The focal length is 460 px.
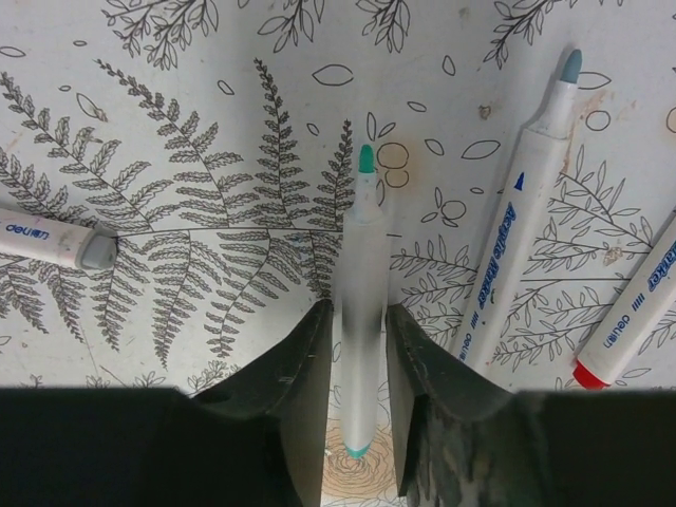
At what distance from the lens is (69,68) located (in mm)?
128

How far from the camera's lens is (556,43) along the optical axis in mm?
113

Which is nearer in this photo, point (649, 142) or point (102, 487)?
point (102, 487)

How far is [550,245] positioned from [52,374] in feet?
0.601

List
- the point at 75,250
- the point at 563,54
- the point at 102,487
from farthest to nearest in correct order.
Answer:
the point at 75,250 > the point at 563,54 > the point at 102,487

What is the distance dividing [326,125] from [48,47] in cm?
7.7

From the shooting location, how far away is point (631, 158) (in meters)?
0.123

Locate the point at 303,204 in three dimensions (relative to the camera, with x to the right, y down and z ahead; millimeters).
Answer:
(-10, -15, 138)

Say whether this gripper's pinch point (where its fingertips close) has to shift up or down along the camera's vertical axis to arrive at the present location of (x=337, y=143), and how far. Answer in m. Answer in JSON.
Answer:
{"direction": "up", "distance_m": 0.051}

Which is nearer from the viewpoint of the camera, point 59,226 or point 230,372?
point 59,226

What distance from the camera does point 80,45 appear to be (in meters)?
0.125

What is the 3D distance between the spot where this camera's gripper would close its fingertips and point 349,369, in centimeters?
1.9

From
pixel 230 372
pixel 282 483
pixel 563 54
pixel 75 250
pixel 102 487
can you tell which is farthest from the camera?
pixel 230 372

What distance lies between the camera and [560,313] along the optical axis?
145 mm

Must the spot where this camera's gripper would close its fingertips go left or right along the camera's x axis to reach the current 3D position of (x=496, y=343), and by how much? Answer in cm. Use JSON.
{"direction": "right", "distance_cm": 4.3}

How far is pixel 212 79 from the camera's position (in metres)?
0.125

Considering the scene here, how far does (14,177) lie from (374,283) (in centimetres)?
11.4

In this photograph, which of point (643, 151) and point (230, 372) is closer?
point (643, 151)

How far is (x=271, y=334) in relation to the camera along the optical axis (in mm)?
159

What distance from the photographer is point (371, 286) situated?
0.452 feet

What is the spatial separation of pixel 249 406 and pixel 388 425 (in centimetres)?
11.6

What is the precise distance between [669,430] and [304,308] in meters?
0.127

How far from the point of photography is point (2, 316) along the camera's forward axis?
0.545ft

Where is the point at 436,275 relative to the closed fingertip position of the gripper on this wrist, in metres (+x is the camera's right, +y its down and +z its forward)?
(0.024, -0.013, -0.005)

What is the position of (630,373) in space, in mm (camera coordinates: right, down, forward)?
(102, 42, 153)

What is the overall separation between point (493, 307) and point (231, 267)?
0.083 meters

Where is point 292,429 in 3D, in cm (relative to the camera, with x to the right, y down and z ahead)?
(-0.8, 2.9, 7.6)
